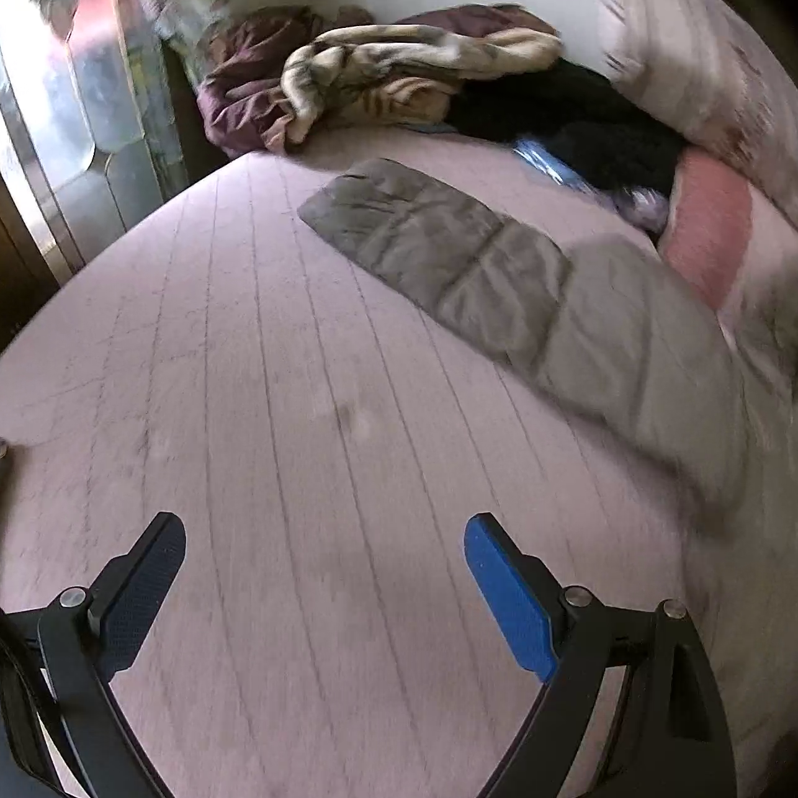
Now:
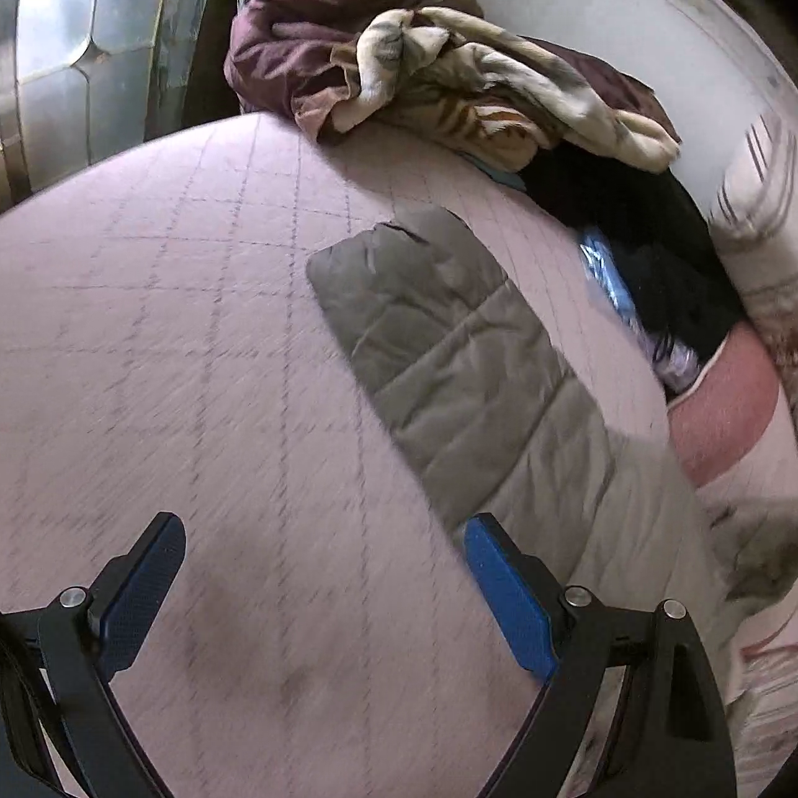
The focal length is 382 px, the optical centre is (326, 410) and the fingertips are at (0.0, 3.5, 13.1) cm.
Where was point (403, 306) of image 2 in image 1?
[358, 209]
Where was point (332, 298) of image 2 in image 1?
[315, 219]
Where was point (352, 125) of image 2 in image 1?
[303, 135]
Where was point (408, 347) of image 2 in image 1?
[368, 226]
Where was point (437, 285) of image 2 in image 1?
[378, 195]
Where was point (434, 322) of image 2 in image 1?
[380, 212]
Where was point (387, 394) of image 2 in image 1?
[364, 252]
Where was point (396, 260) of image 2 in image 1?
[347, 189]
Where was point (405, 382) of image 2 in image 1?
[373, 242]
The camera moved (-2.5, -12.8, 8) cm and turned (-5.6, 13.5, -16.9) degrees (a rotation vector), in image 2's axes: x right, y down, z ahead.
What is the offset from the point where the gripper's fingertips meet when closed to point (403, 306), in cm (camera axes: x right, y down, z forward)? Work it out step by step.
Same point in image 1: (358, 209)
Lens distortion: too large to triangulate
Estimated depth ≈ 17.7 cm
Right of the camera ≈ 3.7 cm
Down from the camera ≈ -5.0 cm
Offset = (right, down, depth) - fingertips = (3.7, -5.0, 17.7) - (0.0, 3.5, 13.1) = (3.7, -8.5, 4.6) cm
Would closing now pinch that exact spot? no
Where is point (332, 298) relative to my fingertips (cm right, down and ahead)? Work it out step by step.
Same point in image 1: (315, 219)
Lens distortion: too large to triangulate
Estimated depth ≈ 17.6 cm
Right of the camera = (x - centre x) × depth / focal length = (332 - 326) × 17.6 / 382 = 0.3 cm
Down from the camera = (y - centre y) × depth / focal length = (298 - 410) × 17.6 / 382 = -5.2 cm
Offset = (right, down, depth) - fingertips = (0.3, -5.2, 17.6) - (0.0, 3.5, 13.1) = (0.3, -8.7, 4.5) cm
Would closing now pinch that exact spot? no
